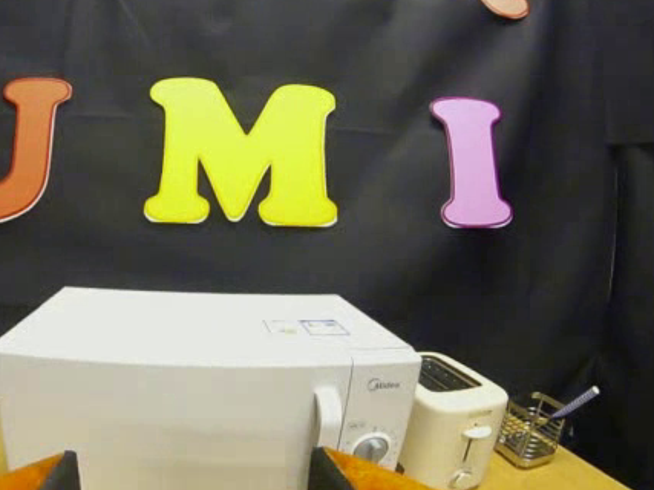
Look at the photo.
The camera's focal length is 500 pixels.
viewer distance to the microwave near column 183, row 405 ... 38.8 centimeters
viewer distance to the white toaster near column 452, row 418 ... 52.2 centimeters
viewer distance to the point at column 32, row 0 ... 68.2 centimeters
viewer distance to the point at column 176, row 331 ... 46.0 centimeters
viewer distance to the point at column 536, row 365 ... 99.8 centimeters
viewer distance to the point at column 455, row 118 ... 93.1 centimeters
